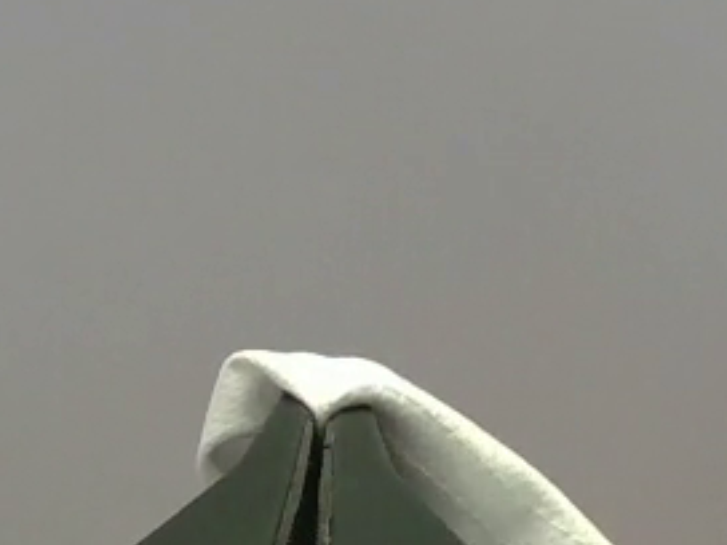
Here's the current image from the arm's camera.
Input: Which is at a greater distance from the camera, the point at (658, 404) or the point at (81, 236)?
Output: The point at (658, 404).
Input: the camera and the point at (177, 305) more than 0.29m apart? (Y/N)
Output: Y.
Input: i need the depth for the point at (348, 281)
Roughly is fine.
Output: 0.75m.
